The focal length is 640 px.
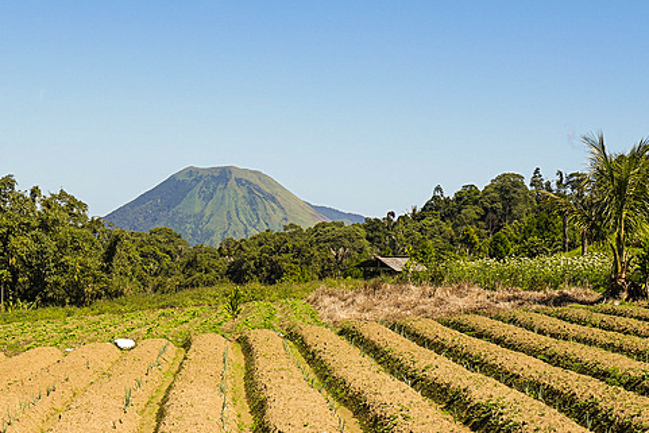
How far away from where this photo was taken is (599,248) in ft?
144

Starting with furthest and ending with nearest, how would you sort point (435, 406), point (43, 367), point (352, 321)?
point (352, 321), point (43, 367), point (435, 406)

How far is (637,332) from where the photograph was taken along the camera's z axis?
2076cm

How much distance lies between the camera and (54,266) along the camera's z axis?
41743 mm

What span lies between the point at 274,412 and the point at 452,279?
27670 millimetres

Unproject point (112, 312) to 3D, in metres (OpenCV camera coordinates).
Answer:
(-12.02, 5.47, 34.66)

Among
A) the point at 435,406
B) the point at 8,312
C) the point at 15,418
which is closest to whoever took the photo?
the point at 15,418

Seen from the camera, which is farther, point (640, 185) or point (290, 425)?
point (640, 185)

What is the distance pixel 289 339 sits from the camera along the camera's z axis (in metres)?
23.5

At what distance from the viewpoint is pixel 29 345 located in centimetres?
2220

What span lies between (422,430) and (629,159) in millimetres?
20120

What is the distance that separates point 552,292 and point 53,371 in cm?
2374

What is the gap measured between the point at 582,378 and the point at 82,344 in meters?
16.0

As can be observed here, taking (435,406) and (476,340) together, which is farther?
(476,340)

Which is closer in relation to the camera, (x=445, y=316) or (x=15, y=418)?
(x=15, y=418)

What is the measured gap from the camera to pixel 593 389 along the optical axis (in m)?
13.4

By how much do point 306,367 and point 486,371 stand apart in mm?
4703

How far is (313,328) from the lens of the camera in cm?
2438

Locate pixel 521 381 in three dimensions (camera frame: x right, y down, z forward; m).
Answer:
(4.22, 3.69, 14.95)

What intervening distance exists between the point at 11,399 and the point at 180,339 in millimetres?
10919

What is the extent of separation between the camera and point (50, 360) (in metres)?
19.0

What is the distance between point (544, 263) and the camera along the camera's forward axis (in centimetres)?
3662

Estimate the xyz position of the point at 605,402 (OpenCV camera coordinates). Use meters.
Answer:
(4.93, 3.41, 12.44)
